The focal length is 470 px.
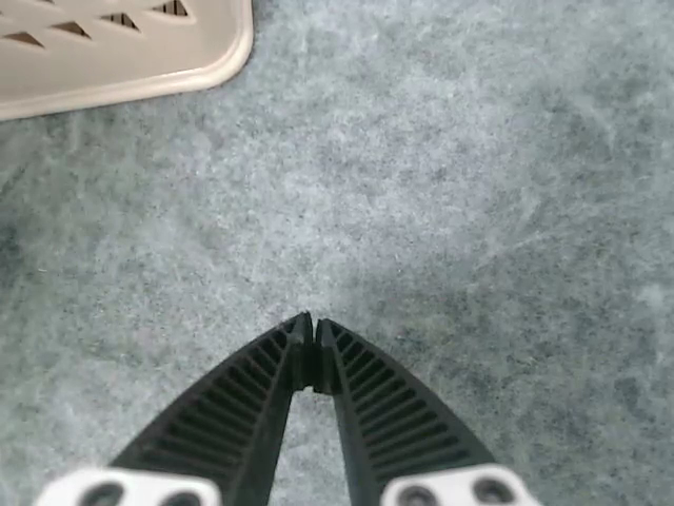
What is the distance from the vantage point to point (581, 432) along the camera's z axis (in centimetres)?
13.1

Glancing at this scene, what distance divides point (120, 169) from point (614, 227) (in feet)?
0.537

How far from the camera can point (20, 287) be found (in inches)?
6.54

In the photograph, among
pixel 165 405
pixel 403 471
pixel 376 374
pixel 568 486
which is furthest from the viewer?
pixel 165 405

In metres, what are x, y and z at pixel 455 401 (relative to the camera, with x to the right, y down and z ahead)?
(0.031, 0.043, 0.138)

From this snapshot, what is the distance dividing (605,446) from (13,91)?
0.220 meters

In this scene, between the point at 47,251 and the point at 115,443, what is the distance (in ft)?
0.231

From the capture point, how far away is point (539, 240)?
14.3 cm

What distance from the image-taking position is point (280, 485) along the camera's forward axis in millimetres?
139

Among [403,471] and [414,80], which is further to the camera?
[414,80]

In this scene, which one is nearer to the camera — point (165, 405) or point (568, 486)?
point (568, 486)

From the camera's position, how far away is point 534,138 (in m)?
0.150

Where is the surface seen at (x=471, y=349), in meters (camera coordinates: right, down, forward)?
(0.036, 0.028, 0.140)

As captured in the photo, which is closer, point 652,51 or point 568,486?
point 568,486

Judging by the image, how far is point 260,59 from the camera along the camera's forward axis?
0.559 feet

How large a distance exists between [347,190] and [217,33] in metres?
0.067

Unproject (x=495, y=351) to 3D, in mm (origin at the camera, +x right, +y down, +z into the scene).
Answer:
(43, 29, 138)

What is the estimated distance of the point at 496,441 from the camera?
0.134m

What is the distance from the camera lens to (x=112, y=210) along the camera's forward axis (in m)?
0.167

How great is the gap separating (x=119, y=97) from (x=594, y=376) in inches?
7.06

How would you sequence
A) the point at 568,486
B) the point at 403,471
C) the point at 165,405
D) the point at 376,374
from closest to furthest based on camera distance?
the point at 403,471, the point at 376,374, the point at 568,486, the point at 165,405

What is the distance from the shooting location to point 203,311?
6.12 inches
